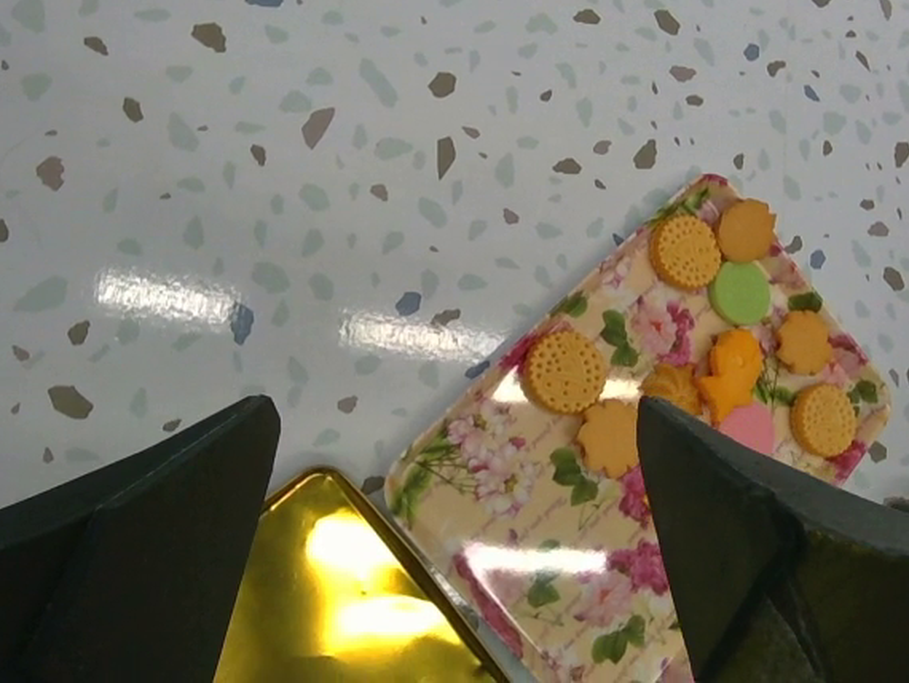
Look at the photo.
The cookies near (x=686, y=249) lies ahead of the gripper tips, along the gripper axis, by 204 mm.
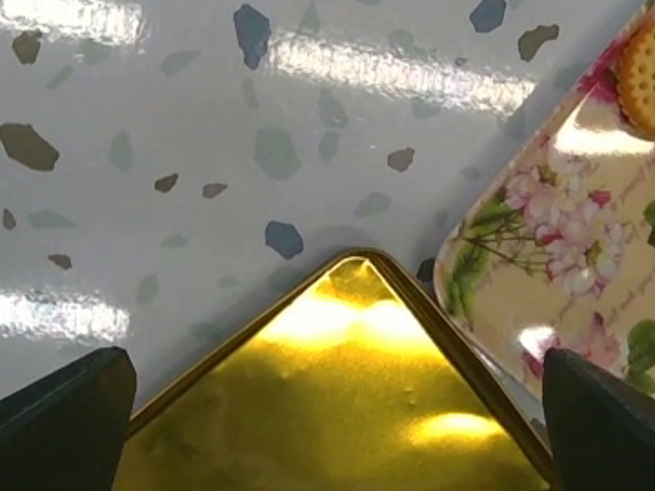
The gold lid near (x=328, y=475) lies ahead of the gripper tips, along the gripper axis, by 36 mm.
